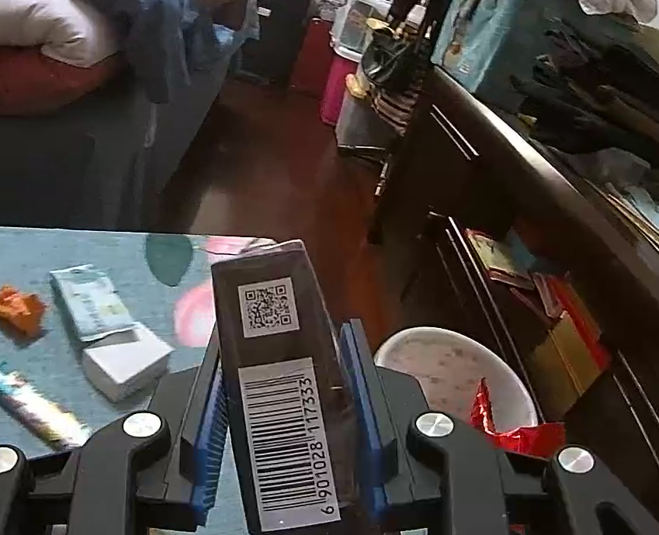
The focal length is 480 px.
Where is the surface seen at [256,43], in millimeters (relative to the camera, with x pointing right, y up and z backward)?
(-409, 1290, -2512)

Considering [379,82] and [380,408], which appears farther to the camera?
[379,82]

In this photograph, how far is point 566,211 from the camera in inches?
26.78

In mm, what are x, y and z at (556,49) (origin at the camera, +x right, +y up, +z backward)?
(431, 386, -740)

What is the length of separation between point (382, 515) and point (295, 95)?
9.547 ft

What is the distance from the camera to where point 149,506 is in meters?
0.067

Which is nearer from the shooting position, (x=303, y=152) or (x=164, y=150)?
(x=164, y=150)

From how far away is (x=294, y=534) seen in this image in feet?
0.277

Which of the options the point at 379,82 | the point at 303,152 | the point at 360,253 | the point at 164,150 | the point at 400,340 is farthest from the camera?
the point at 303,152

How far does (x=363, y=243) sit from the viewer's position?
64.65 inches

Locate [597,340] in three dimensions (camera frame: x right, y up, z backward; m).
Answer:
(0.415, -0.123, -0.649)

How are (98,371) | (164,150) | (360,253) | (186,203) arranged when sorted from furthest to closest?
(360,253) > (186,203) > (164,150) > (98,371)

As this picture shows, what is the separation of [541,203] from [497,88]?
406 mm

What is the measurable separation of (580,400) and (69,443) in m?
0.599

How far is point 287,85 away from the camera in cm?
274.3

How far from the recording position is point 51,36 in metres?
0.424

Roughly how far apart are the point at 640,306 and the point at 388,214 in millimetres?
1063

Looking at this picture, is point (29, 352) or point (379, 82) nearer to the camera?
point (29, 352)

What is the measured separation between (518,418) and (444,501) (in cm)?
55.2

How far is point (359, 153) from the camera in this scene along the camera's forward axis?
7.182 ft

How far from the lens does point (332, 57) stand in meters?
2.588

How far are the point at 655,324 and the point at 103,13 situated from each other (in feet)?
2.496

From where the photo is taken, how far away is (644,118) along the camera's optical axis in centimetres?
66.8
